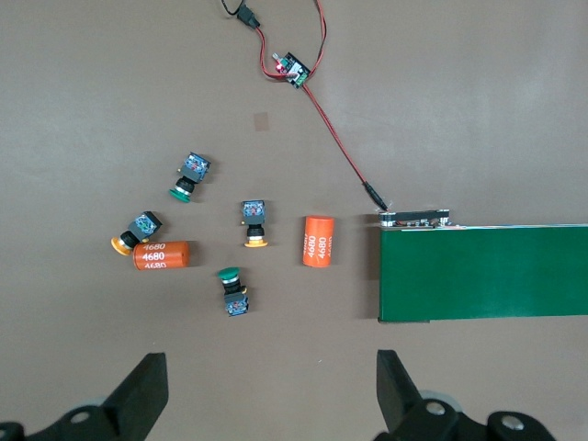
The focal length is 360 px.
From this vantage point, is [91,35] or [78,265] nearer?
[91,35]

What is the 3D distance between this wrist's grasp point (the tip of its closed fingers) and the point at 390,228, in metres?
0.425

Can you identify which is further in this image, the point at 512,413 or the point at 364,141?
the point at 364,141

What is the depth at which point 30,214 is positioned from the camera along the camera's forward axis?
1.996ft

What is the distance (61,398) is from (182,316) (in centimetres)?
27.9

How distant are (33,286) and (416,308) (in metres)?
0.662

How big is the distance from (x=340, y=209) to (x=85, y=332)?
0.508 metres

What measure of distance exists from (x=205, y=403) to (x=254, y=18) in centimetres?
67.8

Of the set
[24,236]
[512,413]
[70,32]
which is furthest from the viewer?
[24,236]

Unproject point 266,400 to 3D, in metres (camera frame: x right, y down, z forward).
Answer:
(-0.056, 0.329, 0.663)

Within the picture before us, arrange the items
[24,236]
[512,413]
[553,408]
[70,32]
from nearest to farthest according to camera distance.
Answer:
[512,413]
[70,32]
[24,236]
[553,408]

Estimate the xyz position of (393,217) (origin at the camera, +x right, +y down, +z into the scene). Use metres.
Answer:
(0.150, -0.011, 0.552)

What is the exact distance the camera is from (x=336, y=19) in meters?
0.573

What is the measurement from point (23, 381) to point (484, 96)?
96.1 cm

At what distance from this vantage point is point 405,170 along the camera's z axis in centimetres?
60.9

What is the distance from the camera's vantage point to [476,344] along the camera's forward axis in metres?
0.656

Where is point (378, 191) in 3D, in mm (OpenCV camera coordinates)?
(141, -57, 614)

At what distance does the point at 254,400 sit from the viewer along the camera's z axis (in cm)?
66.3

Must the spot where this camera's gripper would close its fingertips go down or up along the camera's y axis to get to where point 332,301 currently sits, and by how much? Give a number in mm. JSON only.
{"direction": "down", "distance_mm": 77}

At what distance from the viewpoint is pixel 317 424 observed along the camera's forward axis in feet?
2.206

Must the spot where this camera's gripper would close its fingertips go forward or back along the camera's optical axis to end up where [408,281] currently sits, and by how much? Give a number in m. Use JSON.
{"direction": "forward", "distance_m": 0.401}

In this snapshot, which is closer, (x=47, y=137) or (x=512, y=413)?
(x=512, y=413)

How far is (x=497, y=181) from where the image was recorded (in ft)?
2.013

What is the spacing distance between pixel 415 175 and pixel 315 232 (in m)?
0.202

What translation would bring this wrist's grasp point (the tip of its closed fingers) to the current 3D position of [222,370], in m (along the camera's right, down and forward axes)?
(-0.126, 0.207, 0.490)

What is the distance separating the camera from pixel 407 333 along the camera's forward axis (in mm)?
651

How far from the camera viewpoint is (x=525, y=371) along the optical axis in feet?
2.184
